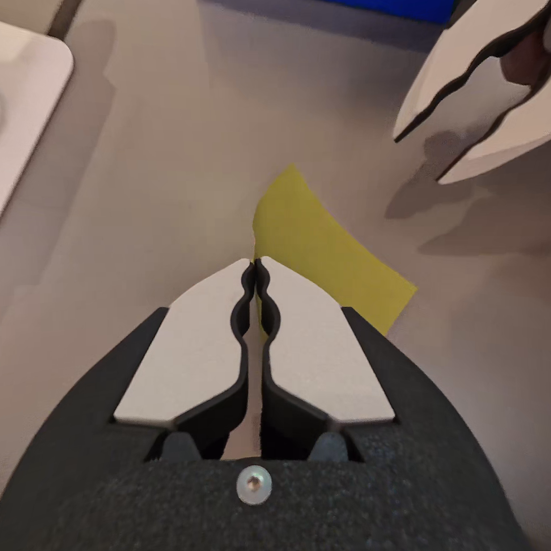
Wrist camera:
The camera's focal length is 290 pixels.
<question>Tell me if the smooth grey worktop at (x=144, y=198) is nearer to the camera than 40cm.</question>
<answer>yep</answer>
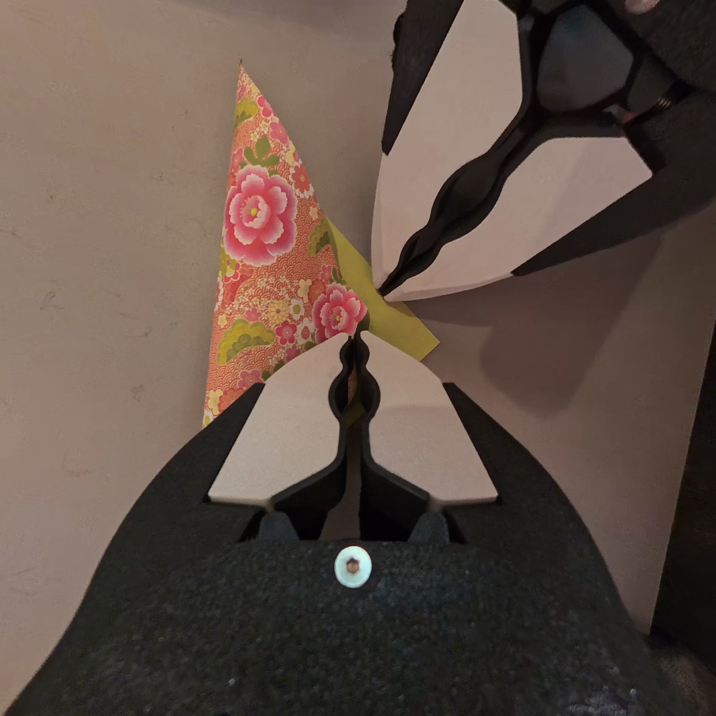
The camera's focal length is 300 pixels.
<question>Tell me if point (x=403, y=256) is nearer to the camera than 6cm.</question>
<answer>nope</answer>
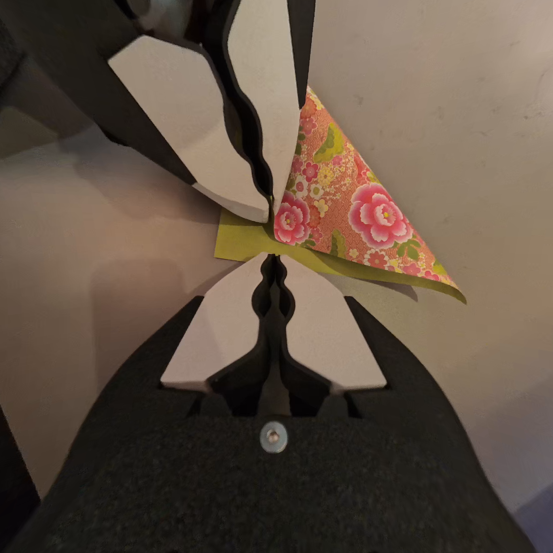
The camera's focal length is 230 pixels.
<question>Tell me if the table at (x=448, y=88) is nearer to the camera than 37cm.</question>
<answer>yep</answer>
